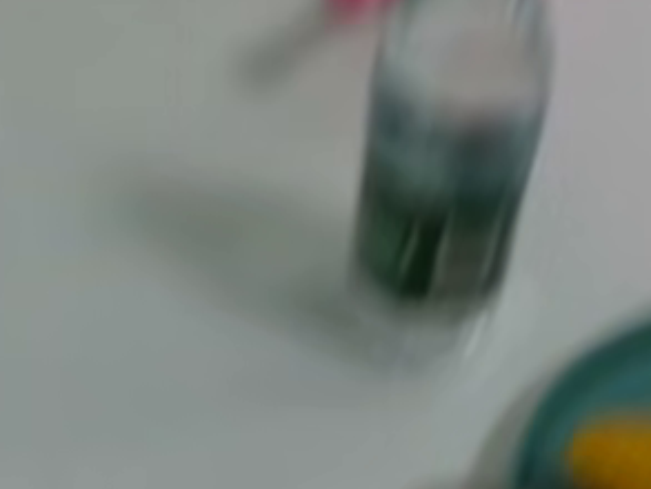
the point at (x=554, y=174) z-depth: 23.5 in.
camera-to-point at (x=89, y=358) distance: 20.1 in.
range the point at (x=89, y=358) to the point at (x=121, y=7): 9.0 in.
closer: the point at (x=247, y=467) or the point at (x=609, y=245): The point at (x=247, y=467).
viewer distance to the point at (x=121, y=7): 26.5 in.
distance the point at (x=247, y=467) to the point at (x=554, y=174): 8.1 in.
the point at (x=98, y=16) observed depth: 26.2 in.
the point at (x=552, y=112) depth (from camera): 24.6 in.
